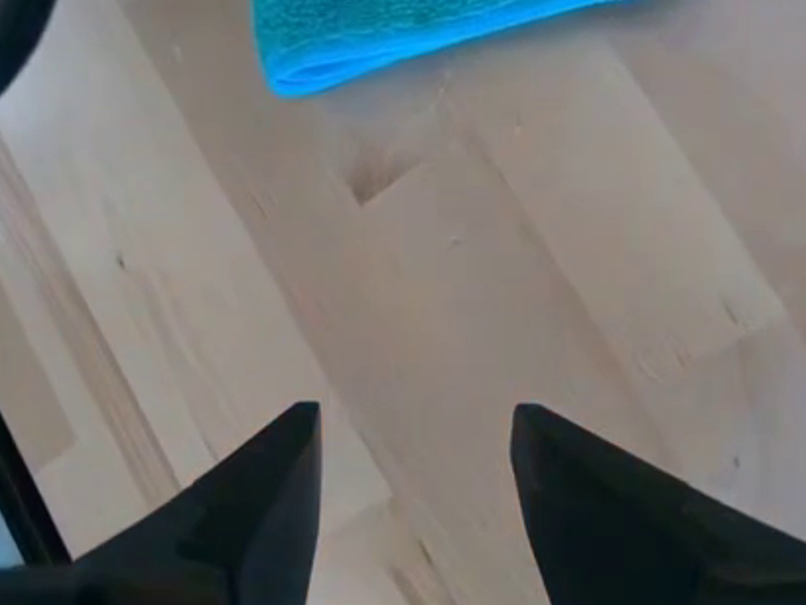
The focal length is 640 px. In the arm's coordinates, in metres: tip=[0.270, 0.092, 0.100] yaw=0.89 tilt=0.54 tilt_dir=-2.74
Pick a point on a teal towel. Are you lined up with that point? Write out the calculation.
Teal towel: at (454, 16)
Where the gripper would land: (562, 346)
Offset right in the image ≈ -0.032 m
Offset up in the image ≈ 0.101 m
Image right, in the arm's axes = (cos(yaw), sin(yaw)) = (cos(0.89), sin(0.89)) = (0.629, 0.777)
Image up, in the arm's axes = (-sin(yaw), cos(yaw)) = (-0.777, 0.629)
Move = offset right × image right + offset up × image up = -0.032 × (0.629, 0.777) + 0.101 × (-0.777, 0.629) = (-0.099, 0.039) m
New position = tip + move = (0.270, 0.092) + (-0.099, 0.039) = (0.171, 0.131) m
Distance to move = √((-0.099)² + 0.039²) = 0.106 m
Lined up (within 0.02 m)? 0.106 ≥ 0.02, so no
